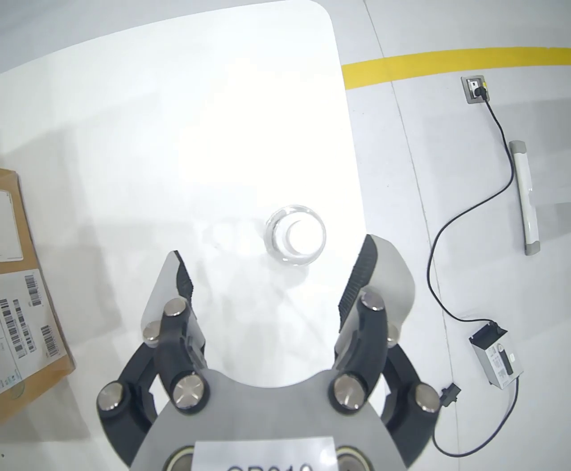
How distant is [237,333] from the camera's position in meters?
0.235

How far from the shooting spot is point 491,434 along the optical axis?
853 millimetres

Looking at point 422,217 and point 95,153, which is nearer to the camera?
point 95,153

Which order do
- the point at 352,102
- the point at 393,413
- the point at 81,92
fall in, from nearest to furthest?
1. the point at 393,413
2. the point at 81,92
3. the point at 352,102

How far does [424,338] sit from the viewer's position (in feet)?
2.678

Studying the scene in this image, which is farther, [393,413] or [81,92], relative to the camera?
[81,92]

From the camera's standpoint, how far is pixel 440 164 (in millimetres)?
805

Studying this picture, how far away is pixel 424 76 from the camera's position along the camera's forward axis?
79.5cm

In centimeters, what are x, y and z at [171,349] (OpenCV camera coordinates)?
(-3.5, 3.6, 7.0)

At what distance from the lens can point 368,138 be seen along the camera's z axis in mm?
790

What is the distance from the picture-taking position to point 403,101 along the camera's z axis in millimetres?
794

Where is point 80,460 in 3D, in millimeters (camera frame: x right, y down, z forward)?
(-249, 276, 238)

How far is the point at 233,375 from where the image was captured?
0.238 m

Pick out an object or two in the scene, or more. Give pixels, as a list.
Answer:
- clear glass [295,241]

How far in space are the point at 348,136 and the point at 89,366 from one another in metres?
0.380

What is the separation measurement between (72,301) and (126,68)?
25.7cm

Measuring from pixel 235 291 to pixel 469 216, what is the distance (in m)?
1.008
